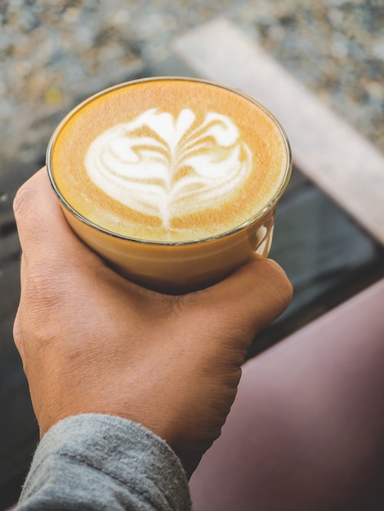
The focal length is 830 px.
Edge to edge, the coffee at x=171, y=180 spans 3.6 inches.
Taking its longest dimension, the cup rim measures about 3.6 inches.
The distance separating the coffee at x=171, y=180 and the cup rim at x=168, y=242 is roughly 1.5 inches.
